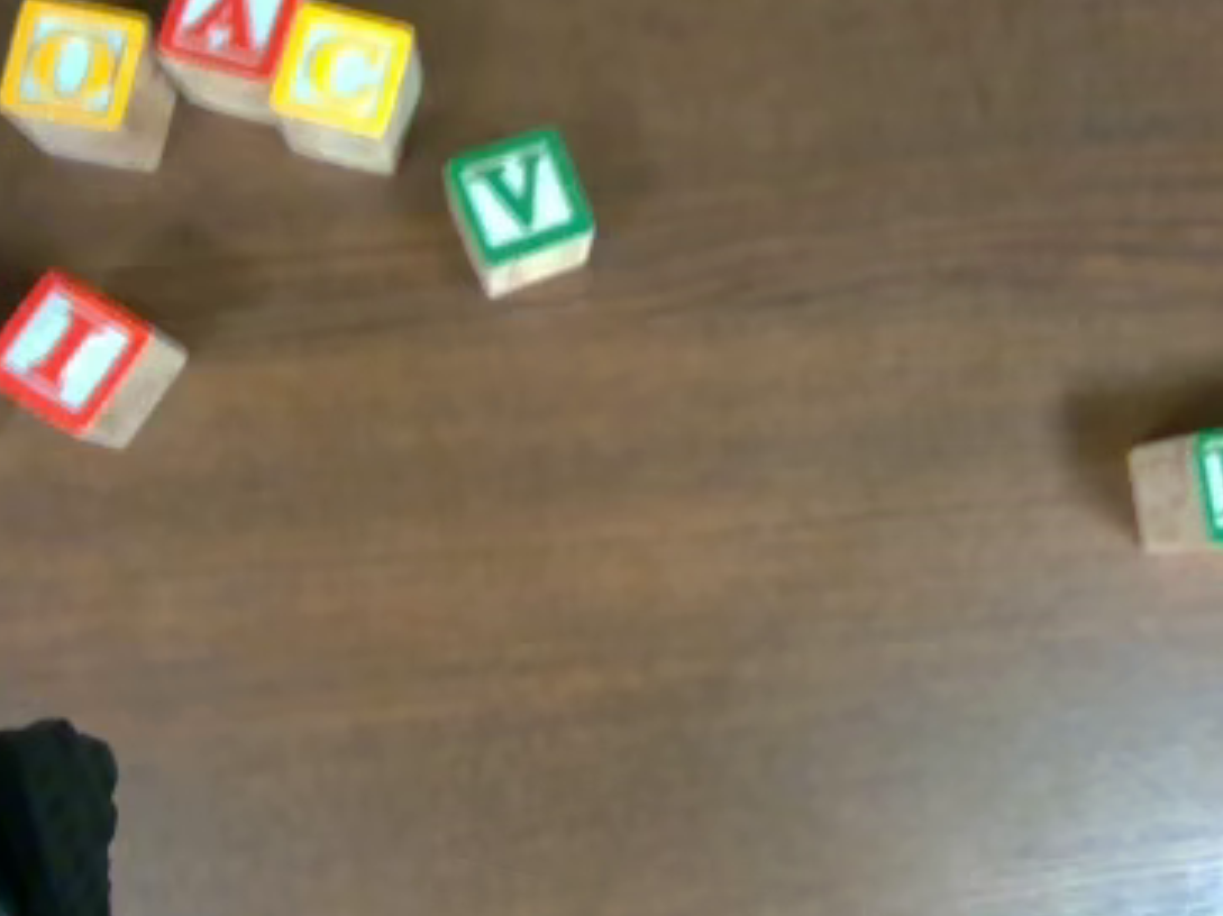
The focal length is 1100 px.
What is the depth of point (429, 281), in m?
0.301
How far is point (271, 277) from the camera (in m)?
0.296
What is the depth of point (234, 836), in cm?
27.3
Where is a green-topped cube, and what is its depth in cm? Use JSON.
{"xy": [517, 200], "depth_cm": 27.6}
